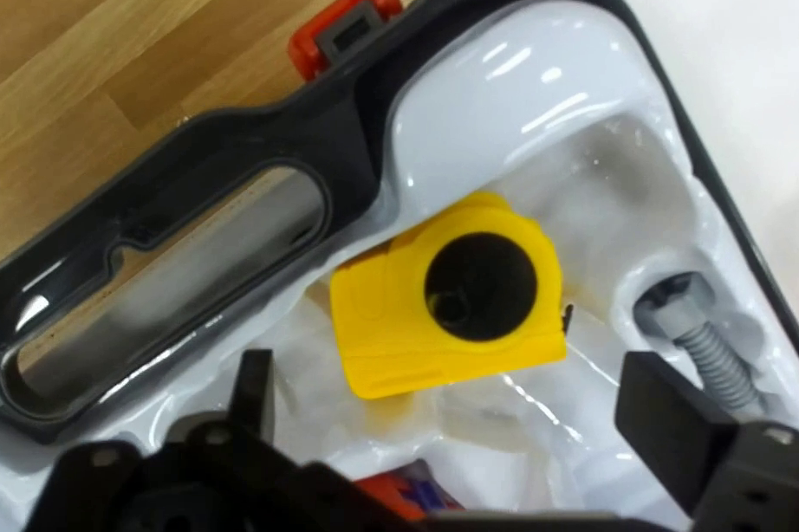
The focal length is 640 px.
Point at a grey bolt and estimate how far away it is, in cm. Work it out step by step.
Pixel: (671, 309)
Opposite edges: (654, 286), (762, 394)
Size in pixels = sqrt((762 - 654)^2 + (394 - 286)^2) = 153 px
Physical size ≈ 4.4 cm
Distance from the camera = focal length * physical size / size in pixels = 640 * 4.4 / 153 = 18.4 cm
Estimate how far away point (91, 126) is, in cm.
29.1
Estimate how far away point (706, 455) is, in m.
0.126
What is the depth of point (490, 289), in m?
0.165
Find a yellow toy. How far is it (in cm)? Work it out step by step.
Pixel: (447, 296)
Opposite edges: (332, 315), (559, 267)
Size in pixels = sqrt((559 - 332)^2 + (315 - 267)^2) = 232 px
Physical size ≈ 6.1 cm
Distance from the camera = focal length * physical size / size in pixels = 640 * 6.1 / 232 = 16.8 cm
